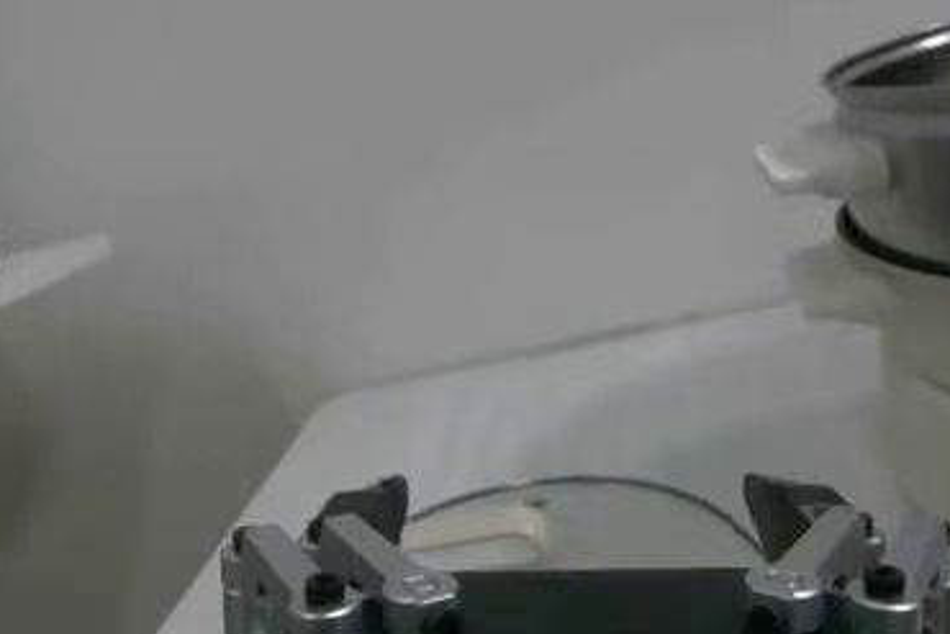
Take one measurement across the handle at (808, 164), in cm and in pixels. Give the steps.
Real span ≈ 4.8 cm
Endpoints: (763, 174), (881, 150)
Span in the image = sqrt((881 - 763)^2 + (174 - 150)^2) = 120 px
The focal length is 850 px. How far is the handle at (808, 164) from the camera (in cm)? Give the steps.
Distance = focal length * real span / span in the image = 850 * 4.8 / 120 = 34.0 cm
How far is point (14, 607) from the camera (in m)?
0.89
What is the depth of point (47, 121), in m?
0.74
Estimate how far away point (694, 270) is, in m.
0.74
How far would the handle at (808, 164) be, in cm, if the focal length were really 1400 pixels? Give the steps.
Distance = focal length * real span / span in the image = 1400 * 4.8 / 120 = 56.0 cm
